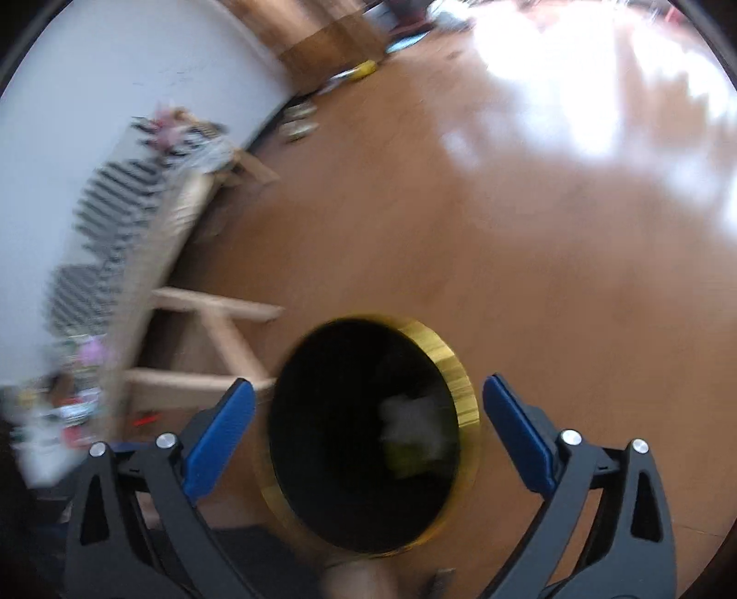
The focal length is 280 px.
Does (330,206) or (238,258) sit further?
(238,258)

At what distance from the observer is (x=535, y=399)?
1.260ft

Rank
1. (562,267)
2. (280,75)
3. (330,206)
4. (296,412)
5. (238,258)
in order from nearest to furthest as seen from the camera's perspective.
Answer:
(296,412) < (562,267) < (330,206) < (238,258) < (280,75)

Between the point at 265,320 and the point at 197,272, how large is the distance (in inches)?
33.62

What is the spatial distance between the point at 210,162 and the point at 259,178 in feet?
1.53

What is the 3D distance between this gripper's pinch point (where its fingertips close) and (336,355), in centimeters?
21.4

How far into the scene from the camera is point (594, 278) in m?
0.39

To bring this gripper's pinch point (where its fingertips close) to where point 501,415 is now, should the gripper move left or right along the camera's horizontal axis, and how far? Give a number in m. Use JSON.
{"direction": "right", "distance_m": 0.046}

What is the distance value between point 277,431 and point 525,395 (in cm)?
37.5

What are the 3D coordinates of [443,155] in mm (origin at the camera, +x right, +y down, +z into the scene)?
(206, -413, 703)

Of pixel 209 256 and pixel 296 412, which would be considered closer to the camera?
pixel 296 412

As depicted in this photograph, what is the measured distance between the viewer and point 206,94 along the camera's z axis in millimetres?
1260

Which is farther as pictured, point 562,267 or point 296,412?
point 562,267

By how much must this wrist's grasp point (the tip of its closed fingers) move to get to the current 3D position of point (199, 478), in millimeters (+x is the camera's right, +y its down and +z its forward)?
(-49, 13, -72)

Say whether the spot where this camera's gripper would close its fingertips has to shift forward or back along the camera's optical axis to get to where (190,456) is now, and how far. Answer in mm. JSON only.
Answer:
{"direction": "back", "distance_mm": 71}

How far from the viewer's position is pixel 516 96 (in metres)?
0.65

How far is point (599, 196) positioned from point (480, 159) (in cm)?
32.1

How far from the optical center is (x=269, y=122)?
65.96 inches

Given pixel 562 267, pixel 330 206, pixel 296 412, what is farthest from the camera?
pixel 330 206

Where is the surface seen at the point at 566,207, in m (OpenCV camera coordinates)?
(0.409, -0.199, 0.463)

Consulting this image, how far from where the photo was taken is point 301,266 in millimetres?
822

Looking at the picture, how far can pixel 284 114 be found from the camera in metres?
1.70

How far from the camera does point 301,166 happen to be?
1.14 meters

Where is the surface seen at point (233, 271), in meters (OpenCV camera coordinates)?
(-0.559, -0.126, 1.062)

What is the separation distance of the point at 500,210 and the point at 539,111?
16.71 inches

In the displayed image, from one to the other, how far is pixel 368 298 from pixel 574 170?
583 millimetres

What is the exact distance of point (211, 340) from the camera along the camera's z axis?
51.7 centimetres
